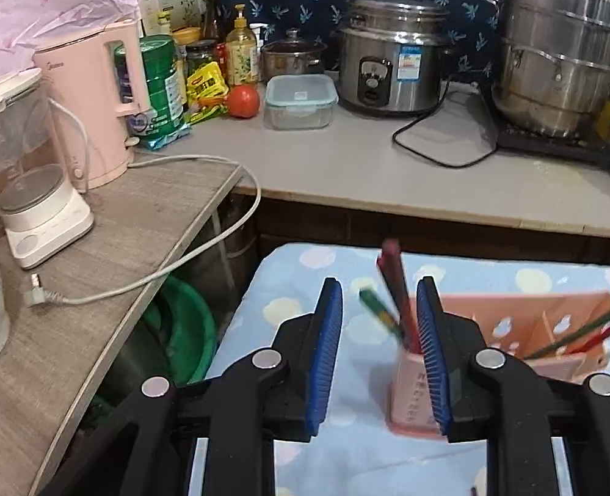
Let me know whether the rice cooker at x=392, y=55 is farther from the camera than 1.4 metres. No
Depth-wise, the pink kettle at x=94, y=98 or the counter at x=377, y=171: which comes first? The pink kettle
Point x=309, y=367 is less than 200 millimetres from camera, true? Yes
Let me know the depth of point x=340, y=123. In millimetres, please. About 760 millimetres
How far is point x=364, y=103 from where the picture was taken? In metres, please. About 0.748 metres
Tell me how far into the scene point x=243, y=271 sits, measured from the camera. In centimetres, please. About 81.9 centimetres
